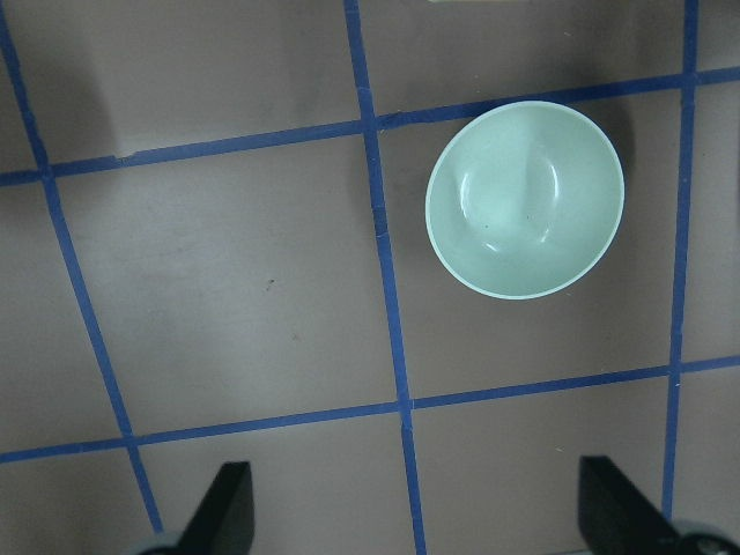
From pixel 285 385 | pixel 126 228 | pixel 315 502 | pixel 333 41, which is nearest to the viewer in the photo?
pixel 333 41

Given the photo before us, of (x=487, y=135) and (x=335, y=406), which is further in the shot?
(x=335, y=406)

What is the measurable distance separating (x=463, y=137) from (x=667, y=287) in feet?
0.75

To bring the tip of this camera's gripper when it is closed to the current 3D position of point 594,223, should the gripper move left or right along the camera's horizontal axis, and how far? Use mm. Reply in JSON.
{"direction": "right", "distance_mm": 146}

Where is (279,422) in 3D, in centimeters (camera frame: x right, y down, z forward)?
(-8.7, 13.3, 47.6)

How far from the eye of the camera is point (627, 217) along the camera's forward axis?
16.84 inches

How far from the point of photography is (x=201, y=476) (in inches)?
19.34

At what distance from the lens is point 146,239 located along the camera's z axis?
42.0 centimetres

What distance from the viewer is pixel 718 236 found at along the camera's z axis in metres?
0.43

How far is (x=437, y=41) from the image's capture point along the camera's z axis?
0.38 metres

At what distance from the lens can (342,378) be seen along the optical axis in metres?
0.46

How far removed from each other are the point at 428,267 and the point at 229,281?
162 mm

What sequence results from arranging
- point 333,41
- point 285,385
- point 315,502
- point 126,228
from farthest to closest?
point 315,502 > point 285,385 > point 126,228 > point 333,41

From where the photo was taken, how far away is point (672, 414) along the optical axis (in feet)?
1.60

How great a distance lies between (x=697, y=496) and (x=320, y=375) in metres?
0.39

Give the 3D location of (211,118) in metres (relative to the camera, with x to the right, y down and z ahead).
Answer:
(-0.122, -0.115, 0.394)

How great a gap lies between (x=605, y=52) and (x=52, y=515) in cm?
62.1

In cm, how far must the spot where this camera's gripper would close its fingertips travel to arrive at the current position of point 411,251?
28.3

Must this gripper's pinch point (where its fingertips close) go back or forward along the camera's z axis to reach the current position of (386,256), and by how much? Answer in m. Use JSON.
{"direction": "forward", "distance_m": 0.272}

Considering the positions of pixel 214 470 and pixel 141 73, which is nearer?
pixel 141 73

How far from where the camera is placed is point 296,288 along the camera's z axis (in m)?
0.44

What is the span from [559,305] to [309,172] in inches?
9.19

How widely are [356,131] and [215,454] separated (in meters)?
0.31

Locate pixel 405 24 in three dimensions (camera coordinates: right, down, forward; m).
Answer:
(0.020, -0.177, 0.379)

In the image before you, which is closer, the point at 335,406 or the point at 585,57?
the point at 585,57

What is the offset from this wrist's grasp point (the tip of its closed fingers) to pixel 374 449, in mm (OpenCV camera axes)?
(-14, 100, 328)

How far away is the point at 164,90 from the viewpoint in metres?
0.39
